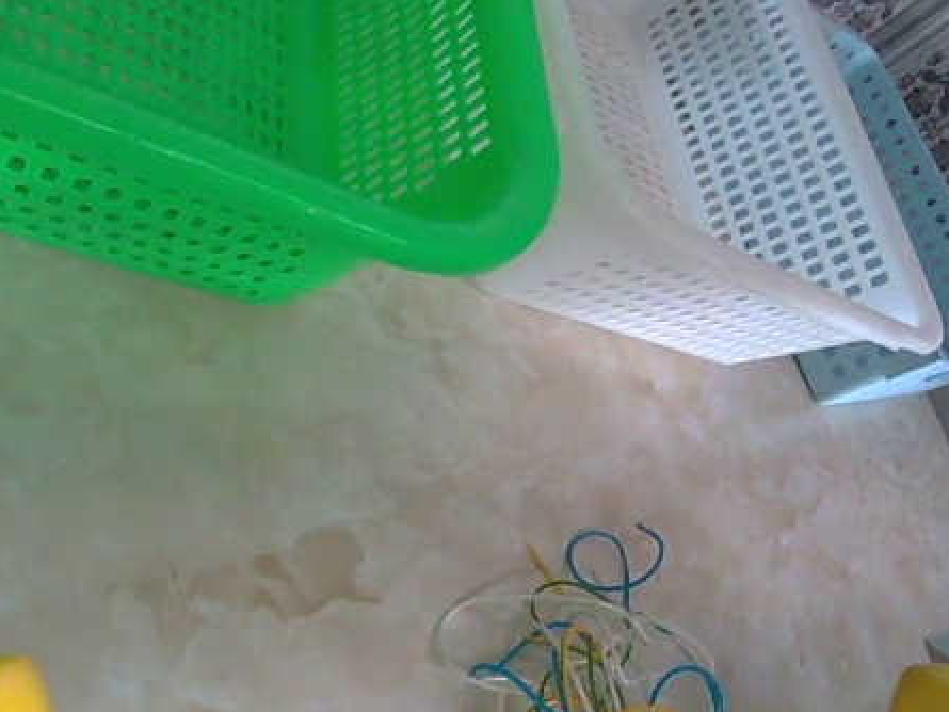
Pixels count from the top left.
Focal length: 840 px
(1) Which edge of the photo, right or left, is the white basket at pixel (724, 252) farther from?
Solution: Left
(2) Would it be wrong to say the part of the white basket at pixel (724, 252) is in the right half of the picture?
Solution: No
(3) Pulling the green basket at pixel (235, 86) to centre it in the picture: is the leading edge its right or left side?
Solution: Right
